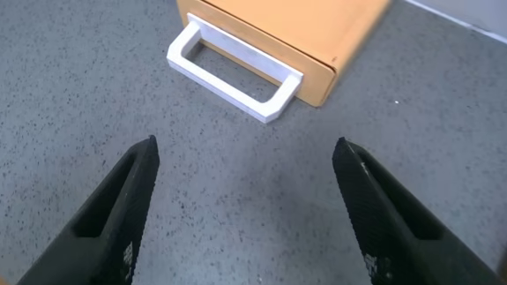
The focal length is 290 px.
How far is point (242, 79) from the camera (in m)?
0.353
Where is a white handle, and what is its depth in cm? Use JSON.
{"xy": [265, 110], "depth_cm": 29.1}
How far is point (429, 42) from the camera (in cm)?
35.2
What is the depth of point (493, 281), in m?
0.066
